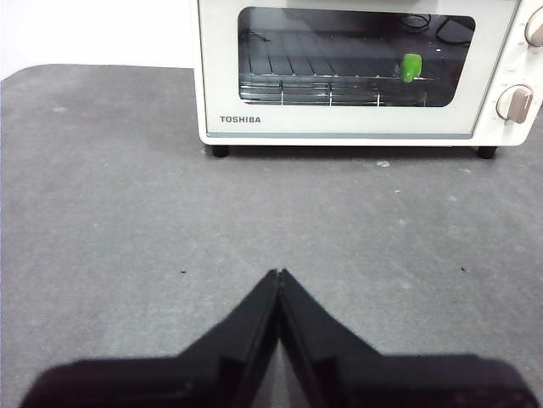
From the current fingertip position, the cream-white oven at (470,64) is reached by moving 18.9 cm right, 6.7 cm up and 30.2 cm forward.
